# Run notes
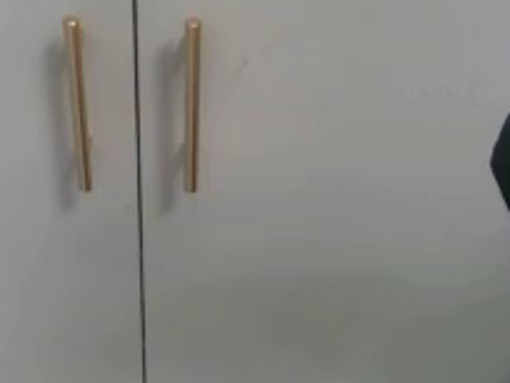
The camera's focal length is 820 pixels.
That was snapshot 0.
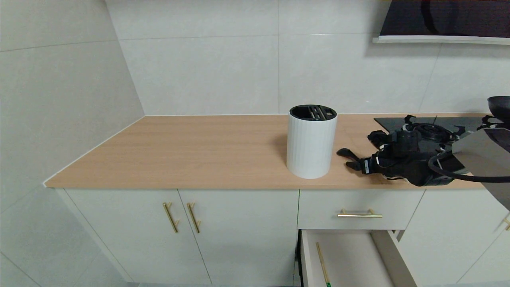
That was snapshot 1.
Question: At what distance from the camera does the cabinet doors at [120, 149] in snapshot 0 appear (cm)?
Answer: ~64.1 centimeters

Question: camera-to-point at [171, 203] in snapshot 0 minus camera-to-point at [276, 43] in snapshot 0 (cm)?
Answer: ~9.8 centimeters

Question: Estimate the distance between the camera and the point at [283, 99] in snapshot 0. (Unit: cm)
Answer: ~62.1 centimeters

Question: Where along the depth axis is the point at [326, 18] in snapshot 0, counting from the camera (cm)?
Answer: ~57.7 centimeters

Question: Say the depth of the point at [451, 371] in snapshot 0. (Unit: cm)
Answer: ~87.3 centimeters

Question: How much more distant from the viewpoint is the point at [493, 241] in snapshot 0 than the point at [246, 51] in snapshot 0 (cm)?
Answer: ~15.5 centimeters

